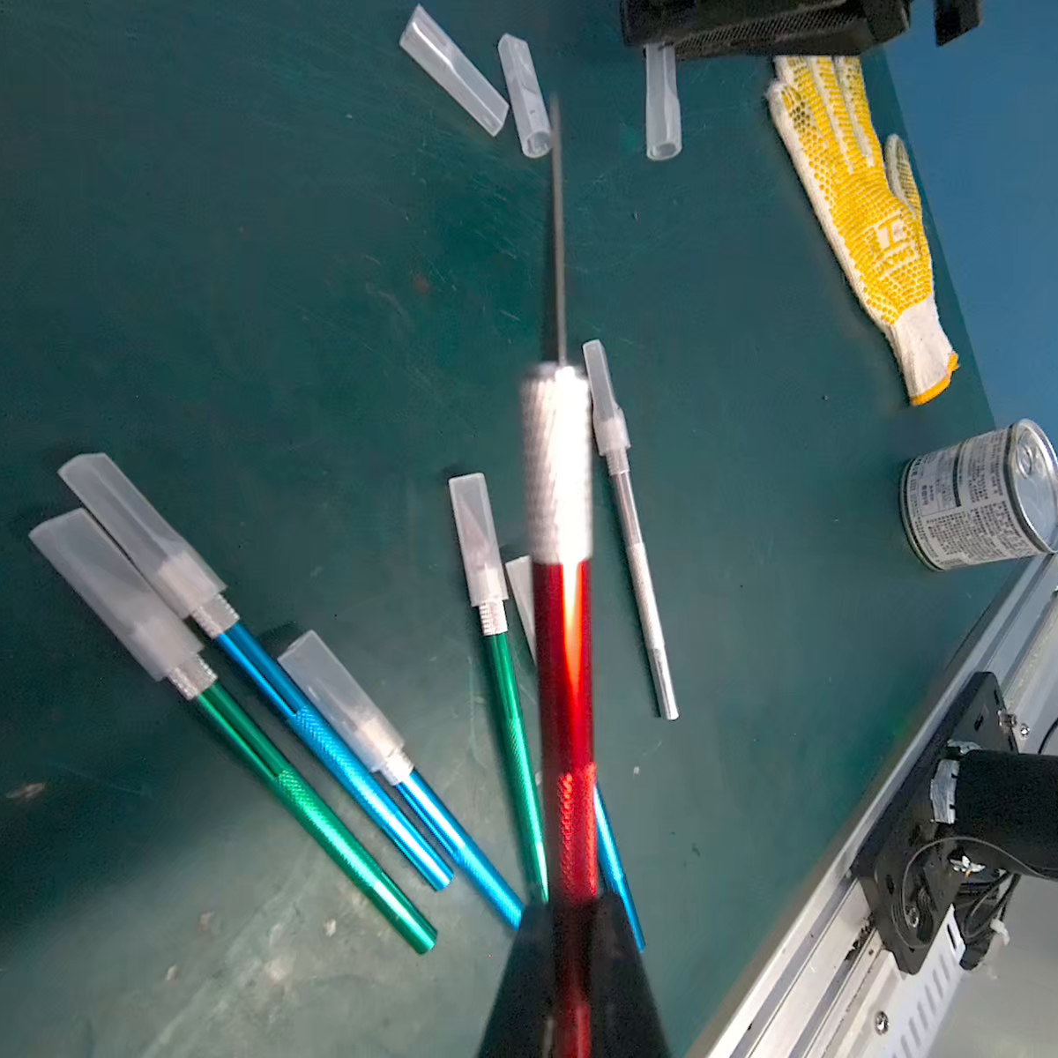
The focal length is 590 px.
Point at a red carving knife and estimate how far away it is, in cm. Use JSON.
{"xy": [563, 687], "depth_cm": 7.7}
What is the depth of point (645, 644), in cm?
23.5
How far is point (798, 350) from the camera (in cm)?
32.0
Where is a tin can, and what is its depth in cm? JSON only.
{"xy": [987, 500], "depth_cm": 33.5}
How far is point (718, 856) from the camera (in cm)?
24.6
